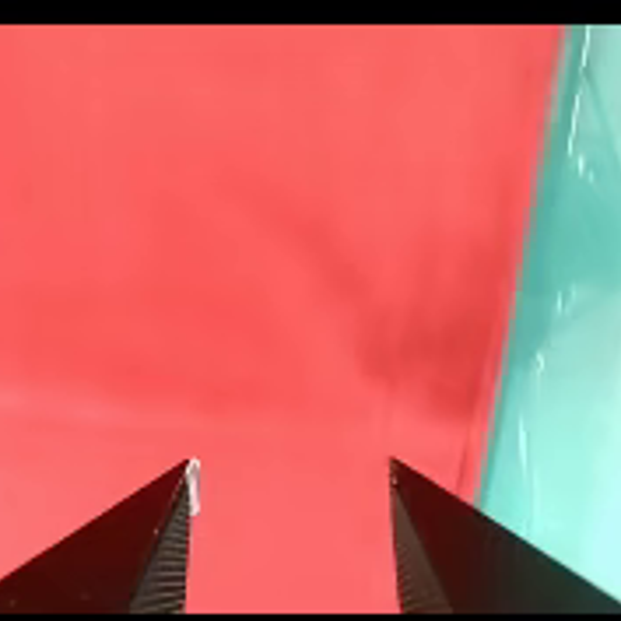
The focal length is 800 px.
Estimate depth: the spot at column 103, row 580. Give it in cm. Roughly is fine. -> 11 centimeters
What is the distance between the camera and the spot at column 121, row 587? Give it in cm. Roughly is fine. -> 11 centimeters
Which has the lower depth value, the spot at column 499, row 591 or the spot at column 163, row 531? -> The spot at column 499, row 591
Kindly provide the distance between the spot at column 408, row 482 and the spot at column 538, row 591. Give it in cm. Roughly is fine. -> 5 centimeters
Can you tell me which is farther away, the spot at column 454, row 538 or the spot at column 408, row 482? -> The spot at column 408, row 482
